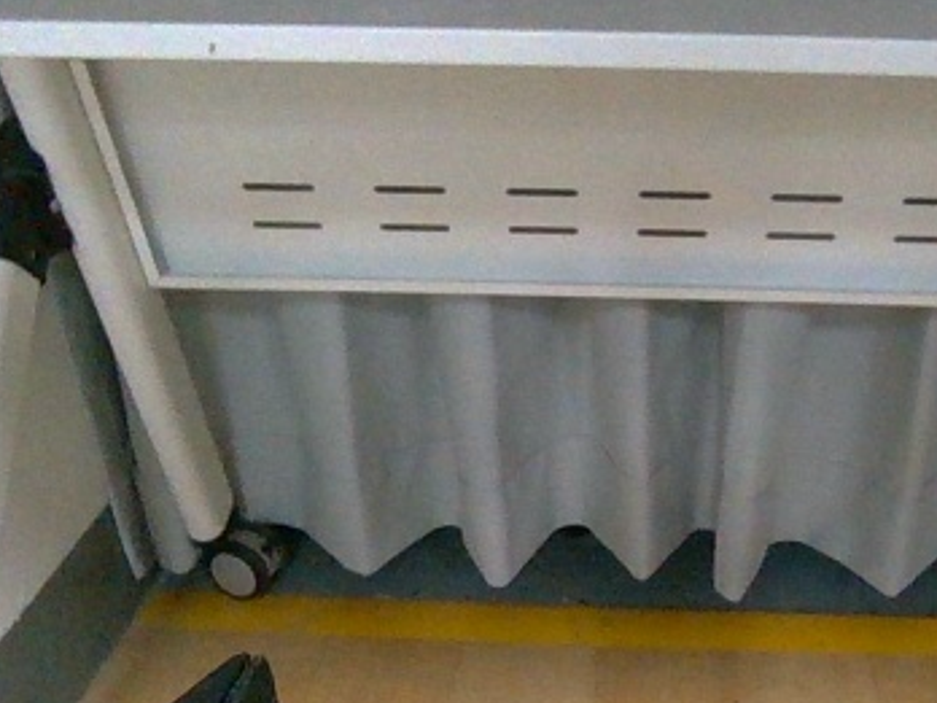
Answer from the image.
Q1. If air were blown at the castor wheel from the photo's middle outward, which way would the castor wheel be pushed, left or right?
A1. left

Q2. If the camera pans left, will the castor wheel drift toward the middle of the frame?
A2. yes

